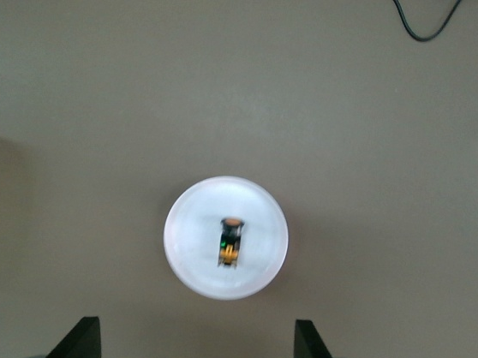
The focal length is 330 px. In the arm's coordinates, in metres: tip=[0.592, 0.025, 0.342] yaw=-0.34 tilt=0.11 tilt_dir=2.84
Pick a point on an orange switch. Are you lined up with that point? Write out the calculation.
Orange switch: pixel (230, 241)
Where the gripper would land: (237, 218)
Gap right in the image ≈ -0.011 m
Gap up in the image ≈ -0.034 m
Image right, in the arm's axes = (cos(yaw), sin(yaw)) = (cos(-0.34), sin(-0.34)) = (0.943, -0.333)
Image up, in the arm's axes = (-sin(yaw), cos(yaw)) = (0.333, 0.943)
Move = gap right × image right + gap up × image up = -0.011 × (0.943, -0.333) + (-0.034) × (0.333, 0.943) = (-0.022, -0.028) m
New position = tip + move = (0.592, 0.025) + (-0.022, -0.028) = (0.570, -0.003) m
Length of the move = √((-0.022)² + (-0.028)²) = 0.036 m
Lined up (within 0.02 m)? 0.036 ≥ 0.02, so no
